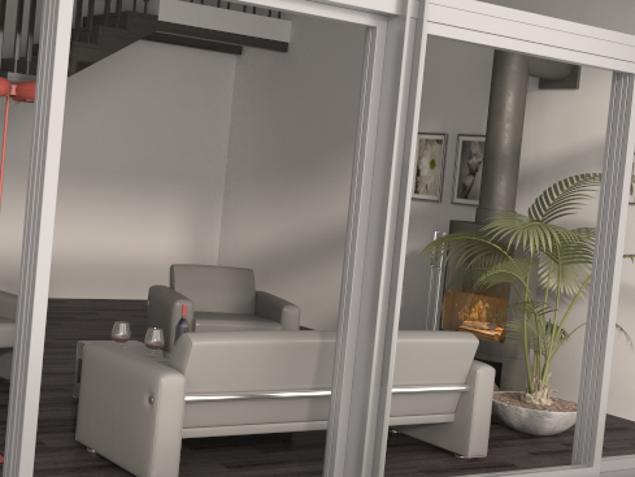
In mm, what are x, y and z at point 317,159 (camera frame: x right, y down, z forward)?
(-2, -769, 11146)

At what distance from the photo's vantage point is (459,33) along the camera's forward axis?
17.4ft

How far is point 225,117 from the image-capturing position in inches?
490

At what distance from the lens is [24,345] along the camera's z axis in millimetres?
4288

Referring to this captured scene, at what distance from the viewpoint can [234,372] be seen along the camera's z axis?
17.7 ft

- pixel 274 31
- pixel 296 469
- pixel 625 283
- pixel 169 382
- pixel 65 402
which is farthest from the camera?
pixel 274 31

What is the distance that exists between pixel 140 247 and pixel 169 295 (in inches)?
156

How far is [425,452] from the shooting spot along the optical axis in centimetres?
645

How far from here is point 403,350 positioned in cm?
596

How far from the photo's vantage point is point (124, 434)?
5.35 meters

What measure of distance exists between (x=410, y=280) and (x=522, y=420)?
9.74 ft

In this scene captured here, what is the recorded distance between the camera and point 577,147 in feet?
28.0

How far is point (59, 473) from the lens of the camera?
530cm

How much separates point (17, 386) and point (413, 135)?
2041mm

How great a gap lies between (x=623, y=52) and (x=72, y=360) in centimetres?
439

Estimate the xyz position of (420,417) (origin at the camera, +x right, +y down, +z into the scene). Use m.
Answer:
(0.55, 0.97, 6.24)

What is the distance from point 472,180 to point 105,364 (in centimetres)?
459

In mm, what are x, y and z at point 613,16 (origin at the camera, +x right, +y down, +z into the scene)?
(2122, -1594, 8297)

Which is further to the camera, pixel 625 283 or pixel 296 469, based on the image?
pixel 625 283

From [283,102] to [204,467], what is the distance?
21.3 feet

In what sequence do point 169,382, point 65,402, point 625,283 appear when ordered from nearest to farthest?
point 169,382, point 65,402, point 625,283

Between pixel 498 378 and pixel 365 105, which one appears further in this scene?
pixel 498 378

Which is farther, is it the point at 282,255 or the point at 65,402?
the point at 282,255
